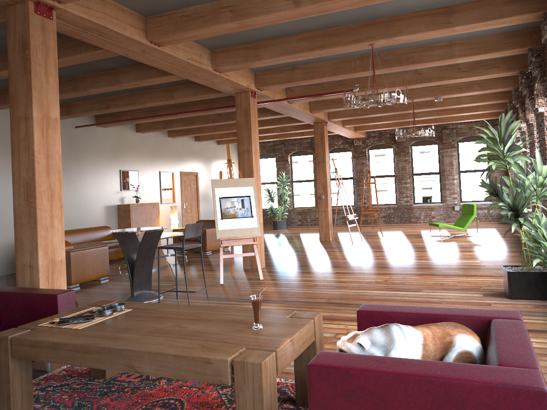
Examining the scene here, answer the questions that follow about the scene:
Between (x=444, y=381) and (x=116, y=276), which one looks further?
(x=116, y=276)

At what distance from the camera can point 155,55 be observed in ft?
19.2

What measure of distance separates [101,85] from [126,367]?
609 cm

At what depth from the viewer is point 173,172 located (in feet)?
46.6

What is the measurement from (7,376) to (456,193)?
48.8 ft

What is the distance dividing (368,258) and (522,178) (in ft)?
12.5

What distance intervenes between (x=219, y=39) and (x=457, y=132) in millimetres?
11345

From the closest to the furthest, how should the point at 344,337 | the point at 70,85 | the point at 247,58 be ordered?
the point at 344,337, the point at 247,58, the point at 70,85

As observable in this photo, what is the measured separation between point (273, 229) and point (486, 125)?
311 inches

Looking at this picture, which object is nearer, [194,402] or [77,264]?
[194,402]

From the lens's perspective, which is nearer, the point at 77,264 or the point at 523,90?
the point at 77,264

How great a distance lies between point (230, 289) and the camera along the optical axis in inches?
257

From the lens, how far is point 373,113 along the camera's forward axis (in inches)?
462

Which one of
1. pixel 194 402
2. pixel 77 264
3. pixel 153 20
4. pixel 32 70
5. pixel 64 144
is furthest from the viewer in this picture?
pixel 64 144

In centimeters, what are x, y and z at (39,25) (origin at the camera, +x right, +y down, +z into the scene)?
(-208, -140, 421)

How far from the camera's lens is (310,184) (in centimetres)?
1764

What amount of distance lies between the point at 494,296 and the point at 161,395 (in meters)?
4.01

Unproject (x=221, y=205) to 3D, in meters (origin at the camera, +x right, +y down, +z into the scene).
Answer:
(-0.80, 0.34, 7.30)

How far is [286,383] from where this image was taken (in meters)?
3.17

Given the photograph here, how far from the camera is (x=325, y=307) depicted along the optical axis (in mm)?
5255

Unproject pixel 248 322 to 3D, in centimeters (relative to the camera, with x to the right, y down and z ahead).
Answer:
(-15, 81, 277)

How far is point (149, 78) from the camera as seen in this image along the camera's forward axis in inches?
284

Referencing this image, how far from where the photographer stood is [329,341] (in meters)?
4.06
